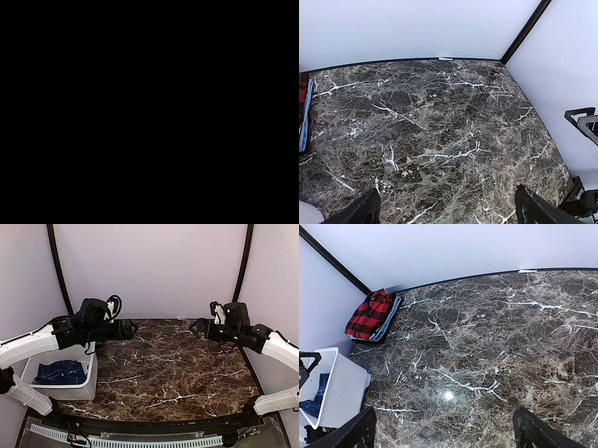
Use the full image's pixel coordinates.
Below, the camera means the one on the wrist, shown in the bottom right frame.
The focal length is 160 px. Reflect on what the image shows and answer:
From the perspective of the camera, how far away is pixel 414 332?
54.1cm

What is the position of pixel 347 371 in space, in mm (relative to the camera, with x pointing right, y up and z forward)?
(-310, -112, 440)

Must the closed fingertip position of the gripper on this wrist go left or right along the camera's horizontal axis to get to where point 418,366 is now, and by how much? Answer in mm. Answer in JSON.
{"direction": "left", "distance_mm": 76}

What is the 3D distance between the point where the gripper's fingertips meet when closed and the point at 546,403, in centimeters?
27.5

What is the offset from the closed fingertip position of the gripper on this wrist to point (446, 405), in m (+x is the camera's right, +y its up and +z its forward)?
(0.005, -0.114, 0.267)

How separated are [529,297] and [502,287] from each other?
9.3cm

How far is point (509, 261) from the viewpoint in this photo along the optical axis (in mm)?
465

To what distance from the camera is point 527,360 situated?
0.32 meters

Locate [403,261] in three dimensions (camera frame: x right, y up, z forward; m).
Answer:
(-0.168, 0.307, 0.595)

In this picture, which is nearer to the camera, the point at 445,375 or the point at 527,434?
the point at 527,434

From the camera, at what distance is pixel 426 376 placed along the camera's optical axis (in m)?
0.43

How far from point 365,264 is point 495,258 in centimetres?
58.3

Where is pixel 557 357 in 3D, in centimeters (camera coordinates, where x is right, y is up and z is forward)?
(24.9, -4.7, 28.7)

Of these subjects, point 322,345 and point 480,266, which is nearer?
point 480,266

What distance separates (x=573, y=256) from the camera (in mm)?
343

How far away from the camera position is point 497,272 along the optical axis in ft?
1.65

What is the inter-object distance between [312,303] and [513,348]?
852 mm

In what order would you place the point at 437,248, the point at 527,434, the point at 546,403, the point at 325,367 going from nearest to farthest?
the point at 527,434, the point at 546,403, the point at 437,248, the point at 325,367

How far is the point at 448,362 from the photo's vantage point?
0.42 m

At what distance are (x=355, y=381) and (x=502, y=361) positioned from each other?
1.496 ft

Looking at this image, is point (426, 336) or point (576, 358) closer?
point (576, 358)

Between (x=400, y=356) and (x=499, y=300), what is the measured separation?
1.169 ft

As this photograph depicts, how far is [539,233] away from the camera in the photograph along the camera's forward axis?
337 mm

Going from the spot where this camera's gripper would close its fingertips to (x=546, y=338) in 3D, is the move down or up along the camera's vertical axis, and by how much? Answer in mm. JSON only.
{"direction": "up", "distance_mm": 47}

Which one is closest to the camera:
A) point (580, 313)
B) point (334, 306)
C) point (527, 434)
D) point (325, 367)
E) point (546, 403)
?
point (527, 434)

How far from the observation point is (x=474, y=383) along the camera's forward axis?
1.172 feet

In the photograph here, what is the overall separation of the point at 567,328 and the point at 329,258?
101.0 cm
